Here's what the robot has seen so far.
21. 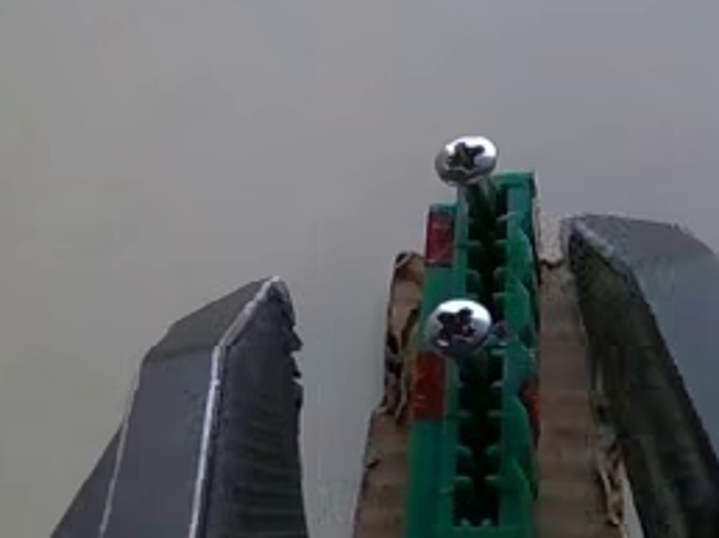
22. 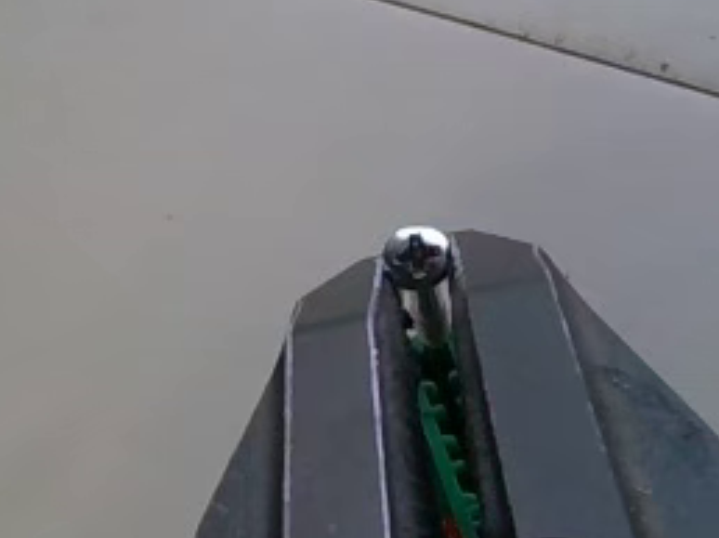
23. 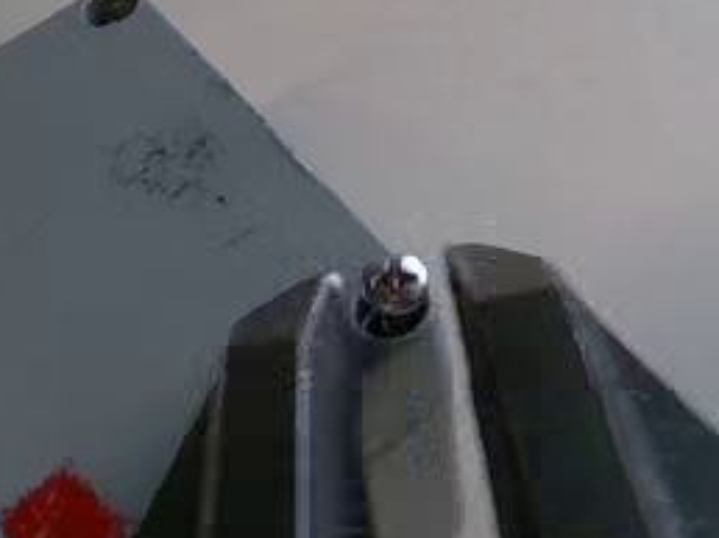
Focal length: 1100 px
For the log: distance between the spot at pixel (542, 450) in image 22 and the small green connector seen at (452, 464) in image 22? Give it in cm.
1.0cm.
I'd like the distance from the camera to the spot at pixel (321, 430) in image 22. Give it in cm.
7.3cm.
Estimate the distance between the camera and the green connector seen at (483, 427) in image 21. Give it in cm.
10.0cm.
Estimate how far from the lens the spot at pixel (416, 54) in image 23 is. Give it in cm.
20.3cm.
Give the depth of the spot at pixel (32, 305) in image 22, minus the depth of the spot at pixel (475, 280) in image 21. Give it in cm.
2.2cm.
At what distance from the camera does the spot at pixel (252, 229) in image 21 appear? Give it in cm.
12.9cm.
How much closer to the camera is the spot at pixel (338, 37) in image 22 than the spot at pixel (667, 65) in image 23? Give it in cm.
4.9cm.
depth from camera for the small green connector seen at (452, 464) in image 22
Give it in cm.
7.7cm.
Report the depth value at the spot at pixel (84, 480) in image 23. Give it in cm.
10.4cm.
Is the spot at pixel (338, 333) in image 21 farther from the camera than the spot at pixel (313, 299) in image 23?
Yes.
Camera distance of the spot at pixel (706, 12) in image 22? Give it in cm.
14.5cm.
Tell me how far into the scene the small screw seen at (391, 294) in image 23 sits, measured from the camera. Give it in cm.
10.2cm.
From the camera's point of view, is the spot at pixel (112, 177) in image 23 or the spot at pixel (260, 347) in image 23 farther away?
The spot at pixel (112, 177) in image 23.
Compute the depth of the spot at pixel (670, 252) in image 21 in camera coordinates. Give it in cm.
9.2cm.
